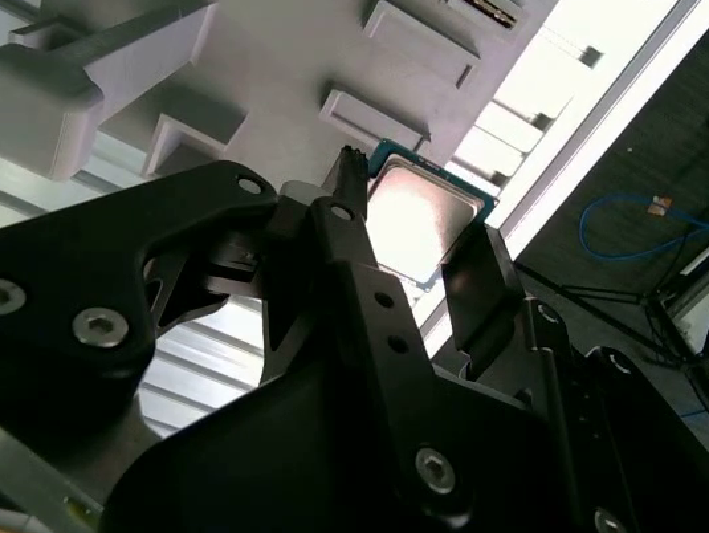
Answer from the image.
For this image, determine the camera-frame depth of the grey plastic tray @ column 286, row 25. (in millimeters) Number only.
254
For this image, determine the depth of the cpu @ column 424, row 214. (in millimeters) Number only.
152
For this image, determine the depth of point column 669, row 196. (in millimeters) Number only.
1217
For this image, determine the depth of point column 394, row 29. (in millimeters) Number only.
243
